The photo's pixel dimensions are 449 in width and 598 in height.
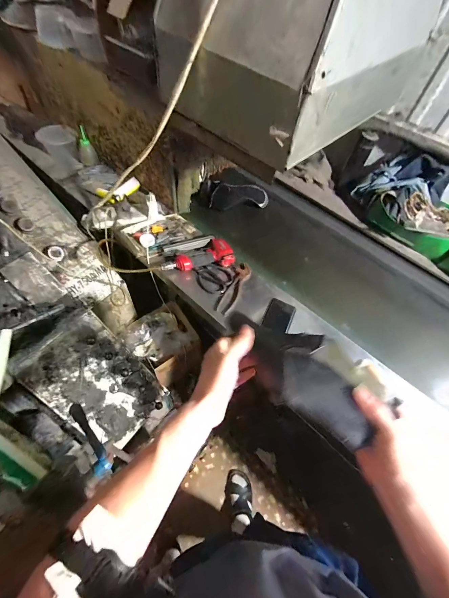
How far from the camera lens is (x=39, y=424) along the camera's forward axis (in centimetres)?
61.9

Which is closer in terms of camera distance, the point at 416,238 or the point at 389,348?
the point at 389,348

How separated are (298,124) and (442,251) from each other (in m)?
0.772

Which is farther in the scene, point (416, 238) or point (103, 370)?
point (416, 238)

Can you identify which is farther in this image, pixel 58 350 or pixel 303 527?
pixel 303 527

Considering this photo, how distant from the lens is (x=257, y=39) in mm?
478

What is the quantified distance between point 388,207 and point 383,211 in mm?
23

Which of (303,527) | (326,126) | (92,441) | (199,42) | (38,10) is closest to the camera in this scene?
(92,441)

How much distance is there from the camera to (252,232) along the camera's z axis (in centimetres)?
110.6

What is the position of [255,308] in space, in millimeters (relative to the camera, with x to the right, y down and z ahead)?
(90, 29, 790)

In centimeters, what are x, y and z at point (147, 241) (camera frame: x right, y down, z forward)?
(-24.8, -18.4, 86.3)

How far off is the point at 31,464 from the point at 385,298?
3.387 feet

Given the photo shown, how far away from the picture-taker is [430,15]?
0.658 meters

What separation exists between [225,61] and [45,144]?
36.53 inches

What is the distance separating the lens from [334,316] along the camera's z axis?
0.977 metres

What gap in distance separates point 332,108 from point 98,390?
0.885 m

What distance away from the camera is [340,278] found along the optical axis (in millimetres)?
978

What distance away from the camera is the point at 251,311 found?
30.90 inches

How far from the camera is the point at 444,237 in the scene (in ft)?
2.838

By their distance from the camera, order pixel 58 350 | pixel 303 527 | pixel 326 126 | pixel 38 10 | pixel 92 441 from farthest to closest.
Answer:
1. pixel 303 527
2. pixel 38 10
3. pixel 58 350
4. pixel 326 126
5. pixel 92 441

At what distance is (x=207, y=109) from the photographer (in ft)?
2.017

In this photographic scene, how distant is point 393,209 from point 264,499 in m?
1.322

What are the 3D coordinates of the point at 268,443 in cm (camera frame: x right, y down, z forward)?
(22.0, 72.2, 133.9)
